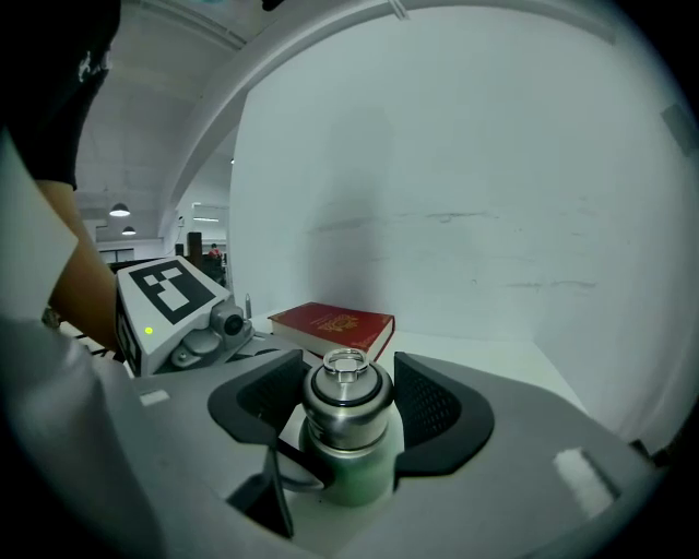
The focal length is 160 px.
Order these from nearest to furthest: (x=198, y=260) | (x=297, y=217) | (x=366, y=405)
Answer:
(x=366, y=405) < (x=297, y=217) < (x=198, y=260)

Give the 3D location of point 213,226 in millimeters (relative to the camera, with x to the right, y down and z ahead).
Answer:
(-3583, -1262, 3530)

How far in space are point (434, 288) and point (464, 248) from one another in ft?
0.374

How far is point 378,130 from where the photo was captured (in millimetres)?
364

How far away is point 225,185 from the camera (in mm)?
3252

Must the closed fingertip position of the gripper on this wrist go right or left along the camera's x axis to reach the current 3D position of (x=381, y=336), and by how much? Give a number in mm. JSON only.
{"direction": "right", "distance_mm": 71}

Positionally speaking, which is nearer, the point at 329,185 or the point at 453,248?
the point at 453,248

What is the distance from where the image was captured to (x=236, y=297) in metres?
0.802

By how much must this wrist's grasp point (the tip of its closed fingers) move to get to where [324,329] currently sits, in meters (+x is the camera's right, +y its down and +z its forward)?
(-0.046, 0.063, 0.233)

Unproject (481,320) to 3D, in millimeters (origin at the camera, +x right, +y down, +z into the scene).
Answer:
(300, 105, 312)

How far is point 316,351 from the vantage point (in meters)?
0.311

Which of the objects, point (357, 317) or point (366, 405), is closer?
point (366, 405)

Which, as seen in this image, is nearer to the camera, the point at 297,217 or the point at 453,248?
the point at 453,248

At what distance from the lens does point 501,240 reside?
27.6 centimetres

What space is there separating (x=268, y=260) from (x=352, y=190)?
42.5cm

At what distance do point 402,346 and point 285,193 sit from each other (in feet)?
1.979

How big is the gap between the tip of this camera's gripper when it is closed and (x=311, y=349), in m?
0.244

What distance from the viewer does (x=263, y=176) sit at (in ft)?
1.939

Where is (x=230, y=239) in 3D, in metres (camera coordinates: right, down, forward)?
(-0.637, -0.187, 0.765)

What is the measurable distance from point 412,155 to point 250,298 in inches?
33.29

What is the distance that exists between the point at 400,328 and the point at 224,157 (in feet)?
16.505

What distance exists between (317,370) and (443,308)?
354 millimetres

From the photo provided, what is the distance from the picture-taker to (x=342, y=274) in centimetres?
46.9

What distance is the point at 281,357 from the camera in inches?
3.18

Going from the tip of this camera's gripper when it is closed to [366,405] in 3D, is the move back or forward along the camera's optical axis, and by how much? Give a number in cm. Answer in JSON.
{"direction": "back", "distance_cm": 3.2}

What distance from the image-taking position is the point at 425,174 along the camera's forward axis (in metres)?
0.334

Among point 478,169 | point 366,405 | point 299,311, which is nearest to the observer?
point 366,405
